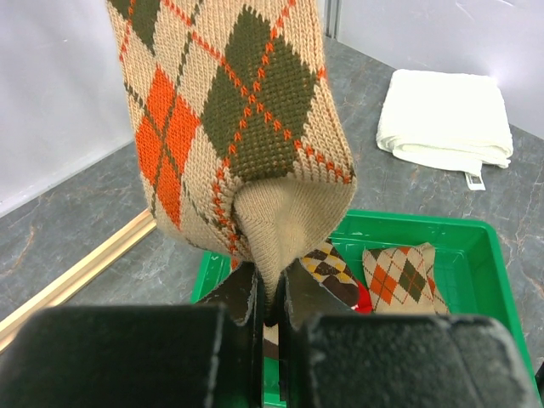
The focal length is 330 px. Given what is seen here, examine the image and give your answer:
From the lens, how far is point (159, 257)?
0.50 metres

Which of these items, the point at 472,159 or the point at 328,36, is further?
the point at 328,36

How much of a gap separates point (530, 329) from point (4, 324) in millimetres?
657

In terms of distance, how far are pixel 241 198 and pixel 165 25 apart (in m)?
0.06

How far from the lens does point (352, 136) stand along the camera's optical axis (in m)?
0.62

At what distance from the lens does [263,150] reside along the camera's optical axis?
85mm

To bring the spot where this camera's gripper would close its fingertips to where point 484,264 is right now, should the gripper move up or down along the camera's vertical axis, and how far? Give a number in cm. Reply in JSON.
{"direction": "down", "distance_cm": 5.8}

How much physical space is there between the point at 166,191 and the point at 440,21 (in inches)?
29.56

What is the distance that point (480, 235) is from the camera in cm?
43.7

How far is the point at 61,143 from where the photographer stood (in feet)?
1.91

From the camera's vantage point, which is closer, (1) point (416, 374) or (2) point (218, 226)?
(1) point (416, 374)

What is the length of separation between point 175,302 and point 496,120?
602mm

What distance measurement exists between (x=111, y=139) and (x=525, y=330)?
72.6 centimetres

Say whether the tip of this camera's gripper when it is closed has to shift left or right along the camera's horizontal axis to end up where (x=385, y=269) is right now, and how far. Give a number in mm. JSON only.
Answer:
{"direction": "right", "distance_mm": 142}

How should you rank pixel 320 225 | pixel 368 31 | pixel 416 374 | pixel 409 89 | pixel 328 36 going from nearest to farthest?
1. pixel 416 374
2. pixel 320 225
3. pixel 409 89
4. pixel 368 31
5. pixel 328 36

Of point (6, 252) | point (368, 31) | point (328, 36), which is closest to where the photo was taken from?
point (6, 252)

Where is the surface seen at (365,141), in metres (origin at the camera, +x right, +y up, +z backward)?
(0.164, 0.117, -0.614)

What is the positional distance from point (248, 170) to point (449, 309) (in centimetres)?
43.9

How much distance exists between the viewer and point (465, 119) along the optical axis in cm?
57.4

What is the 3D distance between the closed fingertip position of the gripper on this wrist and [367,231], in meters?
0.35

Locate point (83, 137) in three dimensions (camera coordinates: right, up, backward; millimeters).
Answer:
(-352, 124, -601)

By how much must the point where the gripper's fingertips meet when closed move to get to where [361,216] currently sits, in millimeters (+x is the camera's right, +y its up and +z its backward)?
(116, 4, -299)

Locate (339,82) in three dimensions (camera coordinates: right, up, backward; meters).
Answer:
(0.136, 0.265, -0.720)

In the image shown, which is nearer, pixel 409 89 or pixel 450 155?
pixel 450 155

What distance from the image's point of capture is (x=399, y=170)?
1.872 feet

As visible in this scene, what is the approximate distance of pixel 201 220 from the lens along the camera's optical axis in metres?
0.10

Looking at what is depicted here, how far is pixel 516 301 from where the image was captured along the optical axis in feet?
1.42
